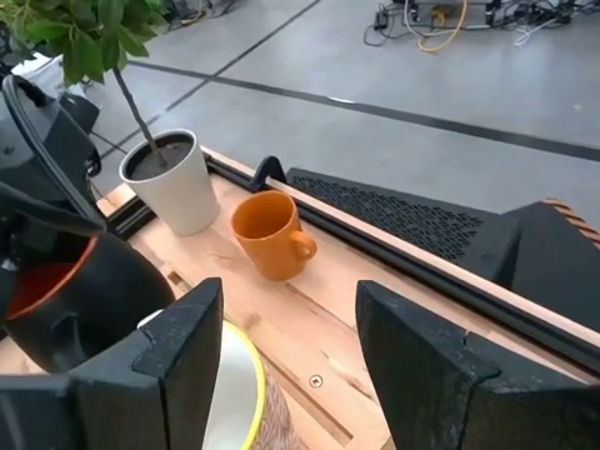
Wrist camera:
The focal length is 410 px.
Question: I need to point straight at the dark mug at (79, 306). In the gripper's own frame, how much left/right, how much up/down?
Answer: In the gripper frame, pointing the fingers straight at the dark mug at (79, 306) calls for a shift of 11.0 centimetres left and 7.1 centimetres down.

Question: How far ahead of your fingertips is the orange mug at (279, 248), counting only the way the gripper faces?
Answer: Approximately 37.5 centimetres.

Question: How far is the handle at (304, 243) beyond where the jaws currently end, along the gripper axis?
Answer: 36.9 centimetres from the fingertips.

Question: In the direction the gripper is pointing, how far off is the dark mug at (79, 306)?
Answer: Estimated 10.9 centimetres.

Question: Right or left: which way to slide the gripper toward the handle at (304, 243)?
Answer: Easy: right.

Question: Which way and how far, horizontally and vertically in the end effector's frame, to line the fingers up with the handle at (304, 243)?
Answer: To center the handle at (304, 243) on the tool axis, the gripper moves 5.8 centimetres right and 13.9 centimetres down.

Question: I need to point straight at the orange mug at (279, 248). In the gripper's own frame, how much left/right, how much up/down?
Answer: The gripper should go 2.8 centimetres right and 14.8 centimetres down.

